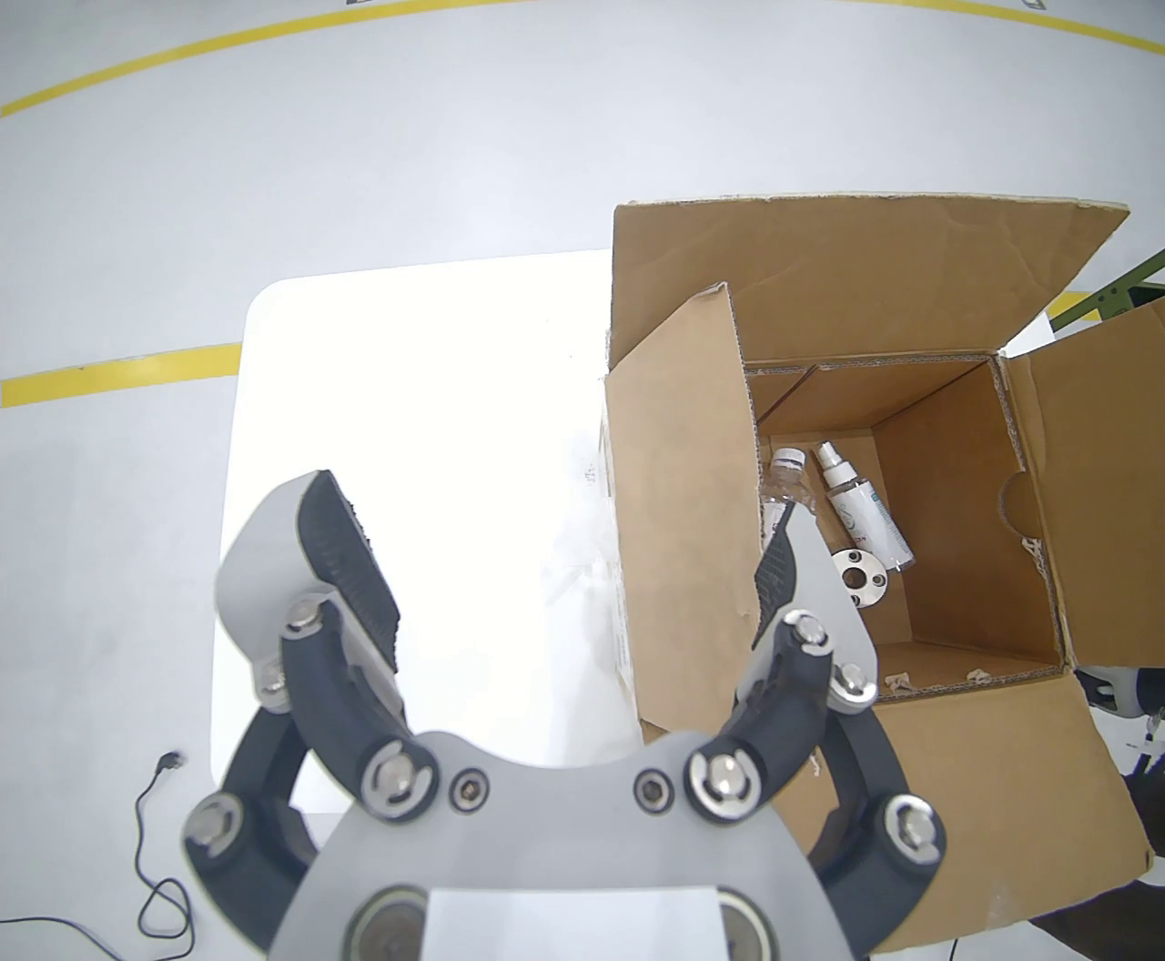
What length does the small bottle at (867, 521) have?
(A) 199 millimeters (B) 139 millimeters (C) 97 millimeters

B

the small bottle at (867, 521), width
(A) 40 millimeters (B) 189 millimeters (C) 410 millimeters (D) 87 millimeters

A

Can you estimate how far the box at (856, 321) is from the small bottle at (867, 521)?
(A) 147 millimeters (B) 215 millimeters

B

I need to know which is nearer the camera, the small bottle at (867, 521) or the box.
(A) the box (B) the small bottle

A

